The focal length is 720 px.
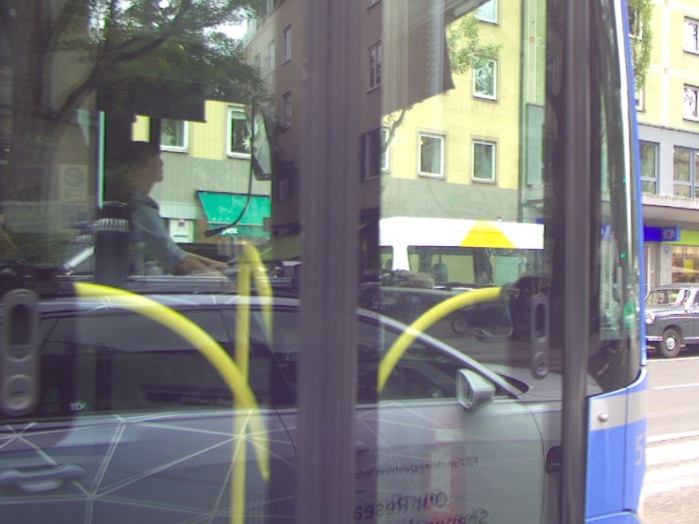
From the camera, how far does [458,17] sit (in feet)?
5.52

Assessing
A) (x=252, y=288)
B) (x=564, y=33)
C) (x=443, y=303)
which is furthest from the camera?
(x=252, y=288)

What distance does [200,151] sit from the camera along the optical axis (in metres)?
1.42

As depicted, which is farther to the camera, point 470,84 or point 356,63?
point 356,63

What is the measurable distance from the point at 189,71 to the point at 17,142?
0.35 m

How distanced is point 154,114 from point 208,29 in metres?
0.21

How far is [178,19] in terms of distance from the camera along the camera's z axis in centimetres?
146

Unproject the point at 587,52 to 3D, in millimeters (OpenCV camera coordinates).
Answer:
(666, -561, 1943)

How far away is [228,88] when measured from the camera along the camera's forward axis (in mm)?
1573

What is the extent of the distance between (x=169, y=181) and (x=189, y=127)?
0.12m

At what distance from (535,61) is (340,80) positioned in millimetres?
1253

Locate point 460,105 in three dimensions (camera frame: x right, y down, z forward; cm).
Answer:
(26, -36, 168)

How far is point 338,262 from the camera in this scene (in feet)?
9.15

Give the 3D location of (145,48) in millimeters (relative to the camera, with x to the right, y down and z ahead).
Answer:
(-374, -381, 1378)

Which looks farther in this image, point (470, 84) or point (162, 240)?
point (470, 84)

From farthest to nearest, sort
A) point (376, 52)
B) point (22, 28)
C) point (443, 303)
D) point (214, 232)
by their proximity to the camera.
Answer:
1. point (376, 52)
2. point (443, 303)
3. point (214, 232)
4. point (22, 28)

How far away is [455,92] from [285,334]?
1.07 meters

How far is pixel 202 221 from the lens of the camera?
1424 millimetres

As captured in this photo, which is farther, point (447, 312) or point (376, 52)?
point (376, 52)

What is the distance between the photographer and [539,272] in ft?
6.00

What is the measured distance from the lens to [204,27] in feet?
4.72

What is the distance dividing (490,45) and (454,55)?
0.09m

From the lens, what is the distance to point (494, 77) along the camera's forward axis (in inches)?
67.5
